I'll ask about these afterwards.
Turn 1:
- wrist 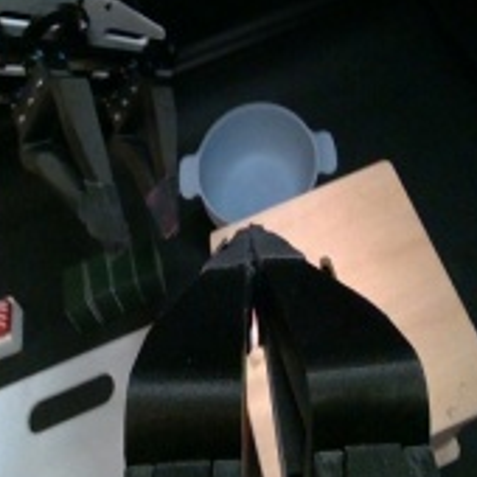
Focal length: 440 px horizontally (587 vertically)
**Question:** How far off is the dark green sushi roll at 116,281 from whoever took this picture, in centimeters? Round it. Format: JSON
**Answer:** {"value_cm": 42}

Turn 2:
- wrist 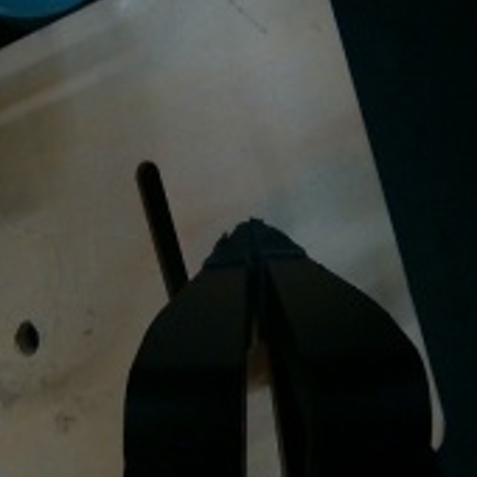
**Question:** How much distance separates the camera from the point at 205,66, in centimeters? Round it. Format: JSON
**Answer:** {"value_cm": 15}

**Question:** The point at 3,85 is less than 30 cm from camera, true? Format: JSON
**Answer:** {"value": true}

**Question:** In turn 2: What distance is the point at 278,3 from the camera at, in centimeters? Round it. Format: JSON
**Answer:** {"value_cm": 14}

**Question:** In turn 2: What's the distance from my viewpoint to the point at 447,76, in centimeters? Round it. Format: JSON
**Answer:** {"value_cm": 25}

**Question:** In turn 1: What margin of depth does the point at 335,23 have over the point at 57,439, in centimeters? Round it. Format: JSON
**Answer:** {"value_cm": 19}

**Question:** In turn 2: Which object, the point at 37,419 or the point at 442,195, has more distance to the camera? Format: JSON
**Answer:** {"value": "point at 442,195"}

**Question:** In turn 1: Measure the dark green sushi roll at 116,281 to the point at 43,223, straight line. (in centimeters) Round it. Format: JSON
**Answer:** {"value_cm": 15}

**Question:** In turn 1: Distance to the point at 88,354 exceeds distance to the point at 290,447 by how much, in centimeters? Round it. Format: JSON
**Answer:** {"value_cm": 32}

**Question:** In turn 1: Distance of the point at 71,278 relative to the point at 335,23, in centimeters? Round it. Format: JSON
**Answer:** {"value_cm": 42}

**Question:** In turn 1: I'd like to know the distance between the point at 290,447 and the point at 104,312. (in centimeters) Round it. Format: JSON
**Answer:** {"value_cm": 35}

